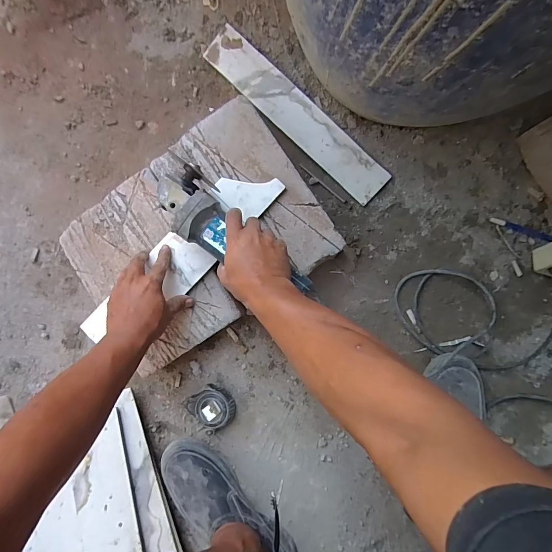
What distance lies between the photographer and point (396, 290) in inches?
24.89

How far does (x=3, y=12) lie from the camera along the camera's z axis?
633 mm

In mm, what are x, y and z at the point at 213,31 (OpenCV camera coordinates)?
(-112, -439, 627)

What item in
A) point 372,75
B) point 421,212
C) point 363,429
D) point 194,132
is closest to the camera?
point 363,429

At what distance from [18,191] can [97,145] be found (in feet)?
0.58

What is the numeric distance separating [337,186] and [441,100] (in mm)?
231

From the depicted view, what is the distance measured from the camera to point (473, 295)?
0.63 m

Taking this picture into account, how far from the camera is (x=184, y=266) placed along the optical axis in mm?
565

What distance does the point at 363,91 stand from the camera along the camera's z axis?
481 millimetres

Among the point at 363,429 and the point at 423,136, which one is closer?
the point at 363,429

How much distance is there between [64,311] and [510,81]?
2.504ft

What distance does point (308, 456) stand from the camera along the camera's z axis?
61.2 centimetres

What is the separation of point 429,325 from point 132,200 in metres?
0.56

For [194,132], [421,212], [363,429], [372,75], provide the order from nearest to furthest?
[363,429] < [372,75] < [194,132] < [421,212]

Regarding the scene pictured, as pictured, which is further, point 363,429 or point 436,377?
point 436,377

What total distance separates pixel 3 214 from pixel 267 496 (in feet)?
2.33

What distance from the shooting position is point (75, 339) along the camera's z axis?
0.65 meters

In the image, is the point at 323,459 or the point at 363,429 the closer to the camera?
the point at 363,429

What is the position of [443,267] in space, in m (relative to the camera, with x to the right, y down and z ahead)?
(0.302, -0.016, 0.629)

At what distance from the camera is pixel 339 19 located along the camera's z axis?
15.22 inches

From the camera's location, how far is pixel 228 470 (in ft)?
1.95

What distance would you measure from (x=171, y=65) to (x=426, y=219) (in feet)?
1.79

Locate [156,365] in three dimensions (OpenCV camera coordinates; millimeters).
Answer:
(-196, 147, 575)
